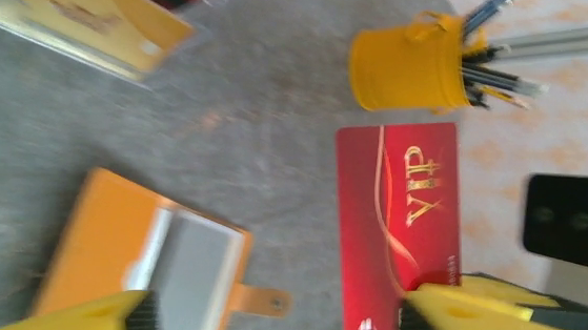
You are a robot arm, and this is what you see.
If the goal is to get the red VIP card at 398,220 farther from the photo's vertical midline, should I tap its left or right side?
left
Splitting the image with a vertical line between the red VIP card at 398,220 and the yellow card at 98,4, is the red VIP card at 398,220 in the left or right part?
right
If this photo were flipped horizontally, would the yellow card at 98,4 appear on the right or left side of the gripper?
right
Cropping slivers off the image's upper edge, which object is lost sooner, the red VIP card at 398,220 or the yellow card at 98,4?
the yellow card
